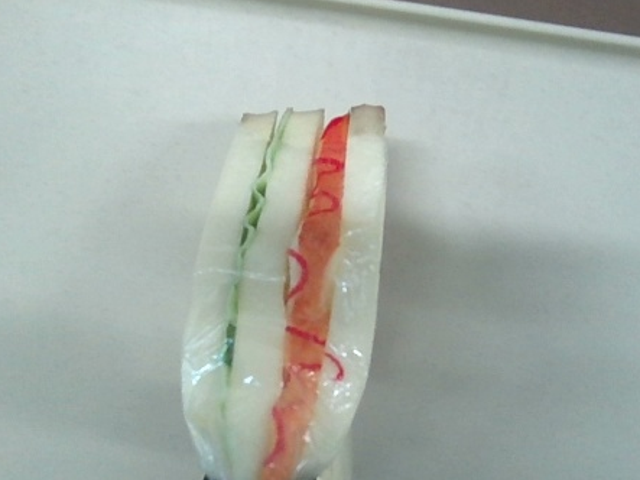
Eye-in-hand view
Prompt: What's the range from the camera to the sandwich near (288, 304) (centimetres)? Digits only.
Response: 13.0

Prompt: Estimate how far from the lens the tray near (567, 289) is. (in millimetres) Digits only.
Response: 232

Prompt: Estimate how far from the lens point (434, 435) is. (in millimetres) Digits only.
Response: 247

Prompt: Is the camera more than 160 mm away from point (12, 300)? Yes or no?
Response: Yes

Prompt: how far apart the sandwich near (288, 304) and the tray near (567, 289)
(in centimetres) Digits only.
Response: 15.0

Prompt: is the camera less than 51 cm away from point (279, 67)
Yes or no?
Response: Yes

